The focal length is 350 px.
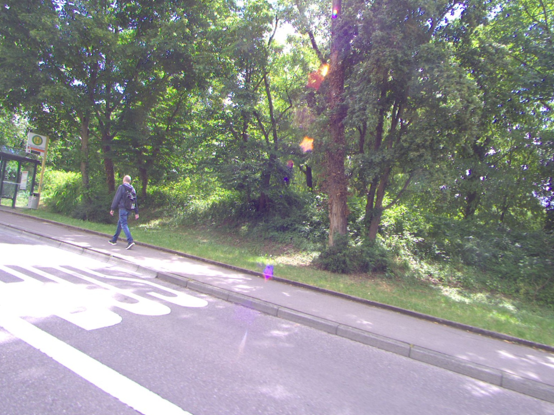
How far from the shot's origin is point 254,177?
12.8 meters

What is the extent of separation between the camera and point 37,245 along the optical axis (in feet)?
28.7

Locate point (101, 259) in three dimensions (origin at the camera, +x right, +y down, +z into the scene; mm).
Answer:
(-3979, 1136, 7865)

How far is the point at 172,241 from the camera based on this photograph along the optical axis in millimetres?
11457

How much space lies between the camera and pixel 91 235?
433 inches

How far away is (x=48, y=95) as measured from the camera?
520 inches

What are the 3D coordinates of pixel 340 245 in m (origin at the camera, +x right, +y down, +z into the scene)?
(1.81, 1.04, 9.97)

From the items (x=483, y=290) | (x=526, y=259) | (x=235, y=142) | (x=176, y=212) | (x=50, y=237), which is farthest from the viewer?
(x=176, y=212)

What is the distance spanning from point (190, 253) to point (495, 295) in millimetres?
8462

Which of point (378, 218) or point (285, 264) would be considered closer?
point (285, 264)

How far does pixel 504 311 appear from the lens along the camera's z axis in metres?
7.82

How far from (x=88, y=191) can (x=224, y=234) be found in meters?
6.73

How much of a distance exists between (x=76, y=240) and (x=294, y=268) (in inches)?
235

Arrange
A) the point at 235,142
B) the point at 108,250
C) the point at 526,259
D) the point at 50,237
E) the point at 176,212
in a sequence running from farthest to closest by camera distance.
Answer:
the point at 176,212 → the point at 235,142 → the point at 526,259 → the point at 50,237 → the point at 108,250

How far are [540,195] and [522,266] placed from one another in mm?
8115

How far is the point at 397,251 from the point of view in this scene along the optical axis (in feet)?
39.0

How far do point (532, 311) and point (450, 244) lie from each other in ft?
12.7

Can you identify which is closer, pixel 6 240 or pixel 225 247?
pixel 6 240

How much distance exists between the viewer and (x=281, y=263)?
10098 mm

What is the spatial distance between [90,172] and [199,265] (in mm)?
10585

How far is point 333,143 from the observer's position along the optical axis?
401 inches

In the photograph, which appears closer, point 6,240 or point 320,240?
point 6,240

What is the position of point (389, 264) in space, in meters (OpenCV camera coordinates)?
(3.37, 1.64, 10.41)
